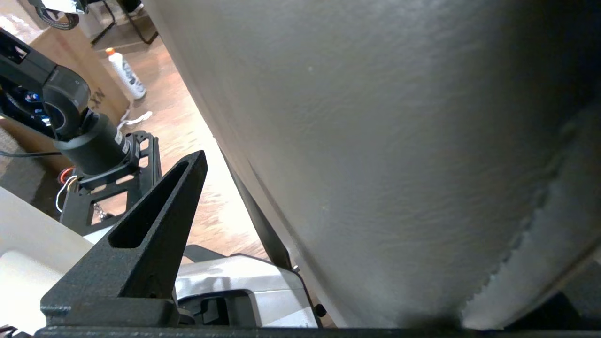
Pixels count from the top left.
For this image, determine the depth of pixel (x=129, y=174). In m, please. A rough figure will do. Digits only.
0.54
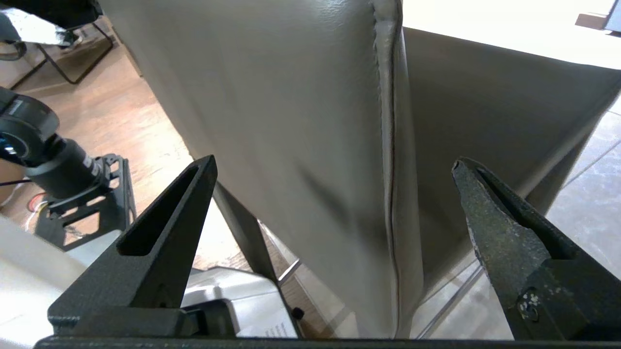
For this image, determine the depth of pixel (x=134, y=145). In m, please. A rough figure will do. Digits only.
1.49
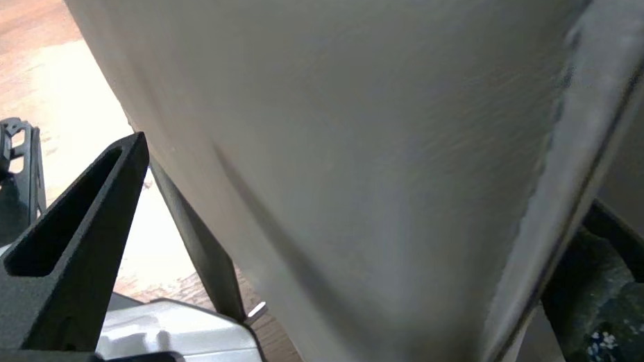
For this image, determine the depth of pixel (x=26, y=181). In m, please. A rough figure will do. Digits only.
0.51
